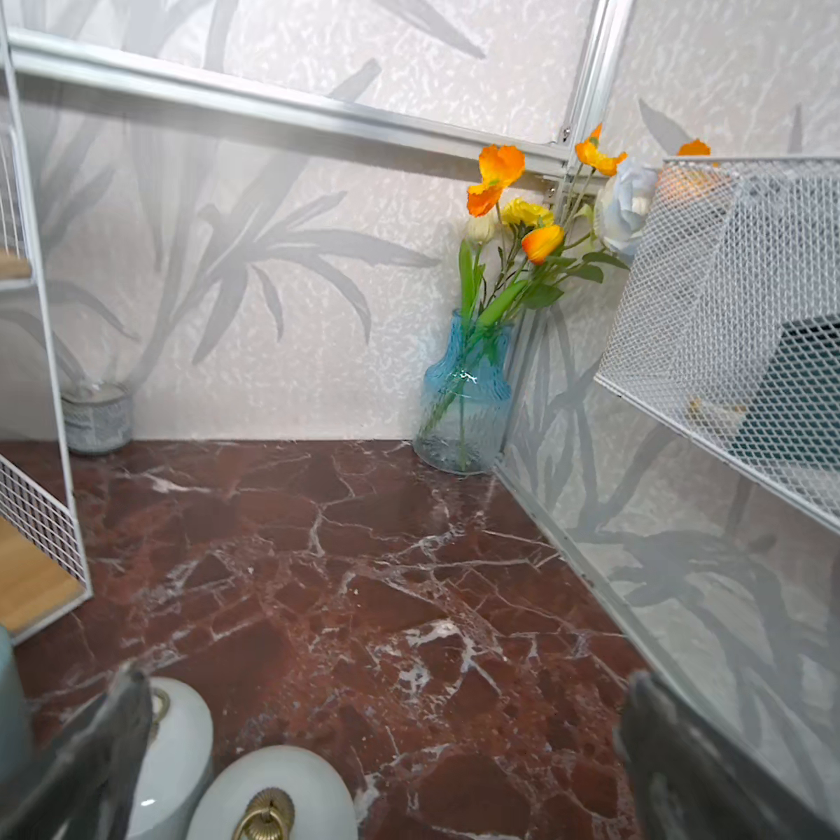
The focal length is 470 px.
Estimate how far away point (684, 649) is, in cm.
48.7
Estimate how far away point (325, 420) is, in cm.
72.1
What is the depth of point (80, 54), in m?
0.454
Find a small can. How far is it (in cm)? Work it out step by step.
Pixel: (98, 404)
Opposite edges: (96, 383), (96, 454)
Size in pixels = 454 - 383 = 71 px
True size ~ 8.3 cm
Distance from the camera = focal length * true size / size in pixels = 470 * 8.3 / 71 = 54.9 cm
